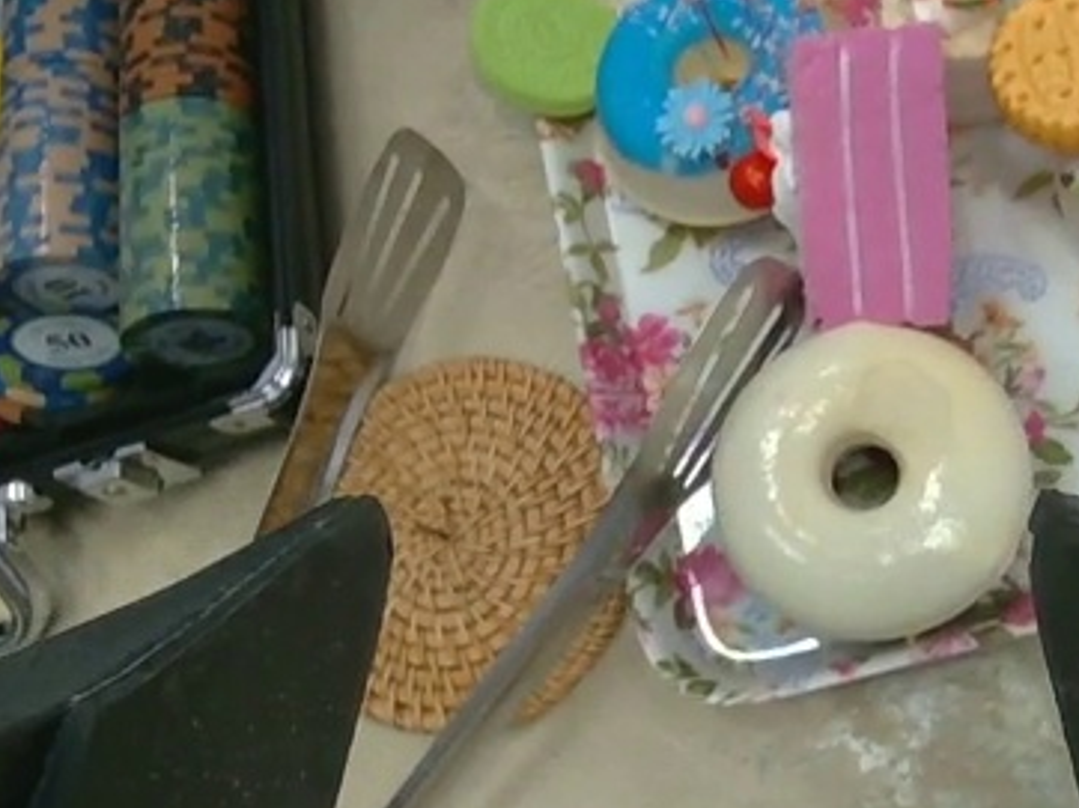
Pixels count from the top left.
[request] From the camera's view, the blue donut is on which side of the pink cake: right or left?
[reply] Left.
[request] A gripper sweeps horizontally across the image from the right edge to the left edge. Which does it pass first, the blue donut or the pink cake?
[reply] The pink cake.
